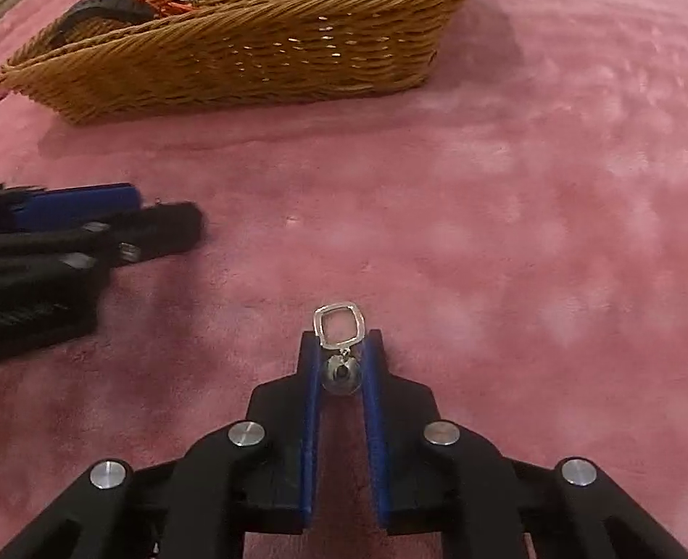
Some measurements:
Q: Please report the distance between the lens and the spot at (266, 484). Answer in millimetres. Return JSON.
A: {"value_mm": 73}
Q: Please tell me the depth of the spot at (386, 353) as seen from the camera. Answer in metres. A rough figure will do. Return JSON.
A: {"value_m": 0.12}
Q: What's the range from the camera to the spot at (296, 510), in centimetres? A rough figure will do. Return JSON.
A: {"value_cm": 7}
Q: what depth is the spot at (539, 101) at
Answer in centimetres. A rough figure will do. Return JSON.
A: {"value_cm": 18}
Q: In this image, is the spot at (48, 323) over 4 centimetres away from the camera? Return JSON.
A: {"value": true}
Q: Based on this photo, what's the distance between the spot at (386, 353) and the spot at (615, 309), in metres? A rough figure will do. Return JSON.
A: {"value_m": 0.07}
